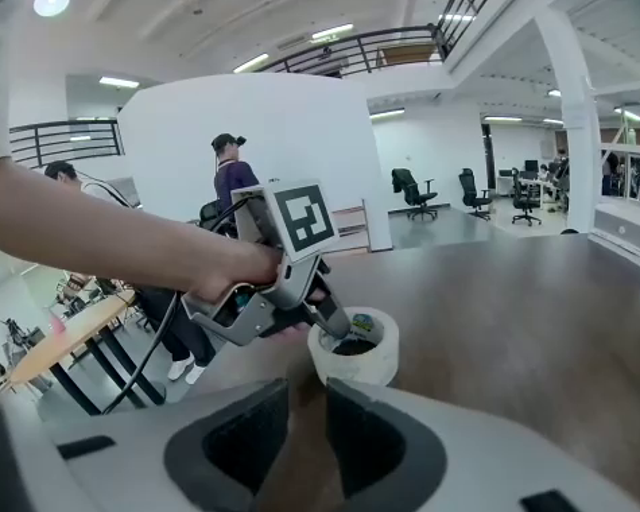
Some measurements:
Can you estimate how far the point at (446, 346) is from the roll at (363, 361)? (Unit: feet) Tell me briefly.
Best guess: 0.4ft.
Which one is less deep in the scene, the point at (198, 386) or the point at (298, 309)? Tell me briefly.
The nearer one is the point at (298, 309).
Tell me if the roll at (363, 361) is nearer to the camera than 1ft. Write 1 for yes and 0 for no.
1
